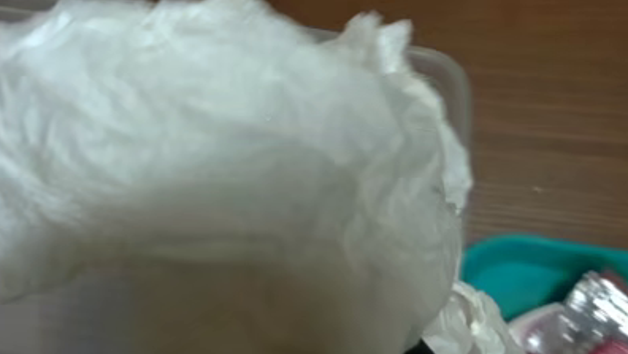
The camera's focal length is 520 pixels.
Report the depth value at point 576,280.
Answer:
Roughly 29.5 cm.
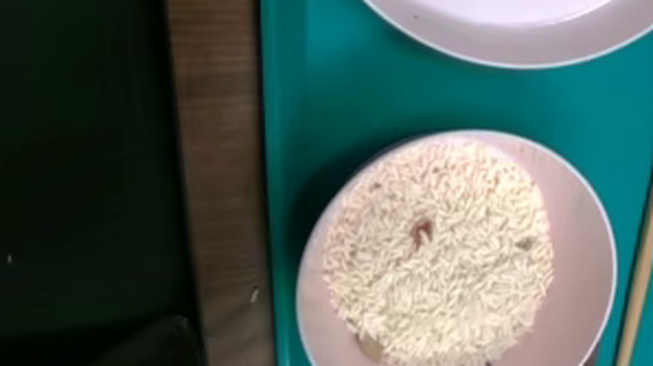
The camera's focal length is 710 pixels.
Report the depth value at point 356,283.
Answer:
Roughly 29.2 cm.
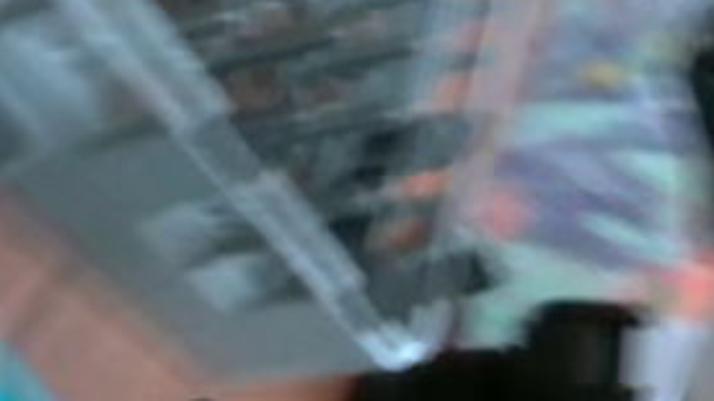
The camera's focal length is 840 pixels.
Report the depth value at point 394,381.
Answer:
Roughly 48.4 cm.
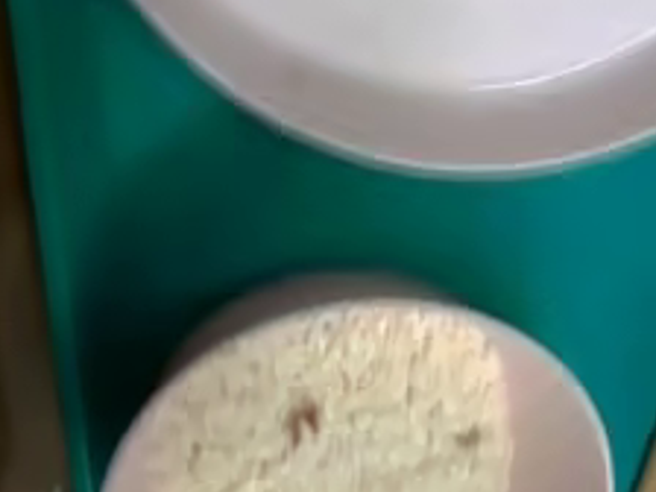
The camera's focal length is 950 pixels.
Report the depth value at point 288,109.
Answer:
Roughly 20.2 cm.
